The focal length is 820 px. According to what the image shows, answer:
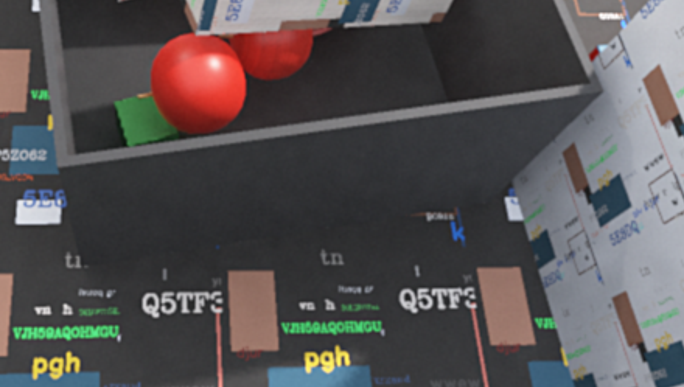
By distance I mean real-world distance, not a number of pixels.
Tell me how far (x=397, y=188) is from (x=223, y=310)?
142mm

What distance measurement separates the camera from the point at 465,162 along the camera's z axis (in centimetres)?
53.3

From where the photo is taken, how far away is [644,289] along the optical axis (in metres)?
0.503

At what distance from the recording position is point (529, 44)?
529 mm

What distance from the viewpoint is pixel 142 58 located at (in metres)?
0.610

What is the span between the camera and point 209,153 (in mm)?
420

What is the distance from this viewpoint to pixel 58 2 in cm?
61.2

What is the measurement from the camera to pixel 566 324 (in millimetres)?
589

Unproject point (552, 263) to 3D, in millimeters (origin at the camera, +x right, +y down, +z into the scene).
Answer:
(143, 47, 597)

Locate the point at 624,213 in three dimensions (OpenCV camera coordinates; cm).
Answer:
(16.3, 1.1, 51.1)

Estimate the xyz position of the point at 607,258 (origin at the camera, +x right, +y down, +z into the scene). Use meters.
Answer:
(0.159, 0.039, 0.534)

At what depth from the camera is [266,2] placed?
49.8 cm

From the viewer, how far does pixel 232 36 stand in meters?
0.553
